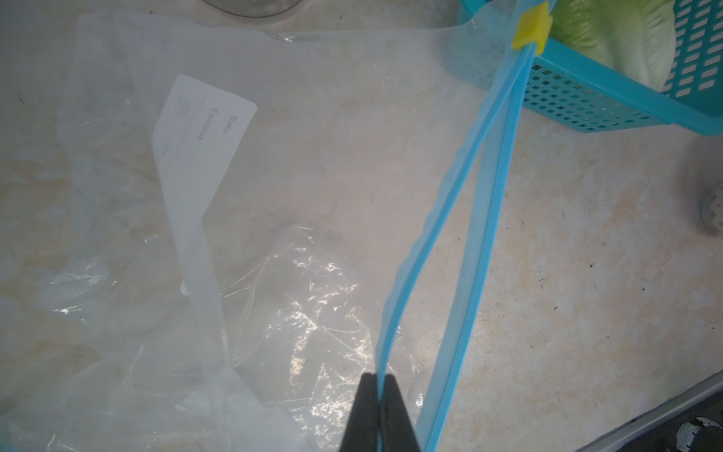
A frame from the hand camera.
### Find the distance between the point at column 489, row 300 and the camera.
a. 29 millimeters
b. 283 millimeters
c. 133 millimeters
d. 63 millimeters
b

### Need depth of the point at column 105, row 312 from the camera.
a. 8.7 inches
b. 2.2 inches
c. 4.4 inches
a

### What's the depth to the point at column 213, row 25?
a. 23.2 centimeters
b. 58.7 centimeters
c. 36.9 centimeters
a

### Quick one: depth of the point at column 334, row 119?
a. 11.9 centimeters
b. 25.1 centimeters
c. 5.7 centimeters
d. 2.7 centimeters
b

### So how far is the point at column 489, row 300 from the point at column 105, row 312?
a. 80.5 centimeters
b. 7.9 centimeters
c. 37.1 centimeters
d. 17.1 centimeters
c

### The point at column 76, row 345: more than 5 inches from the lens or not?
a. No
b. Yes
b

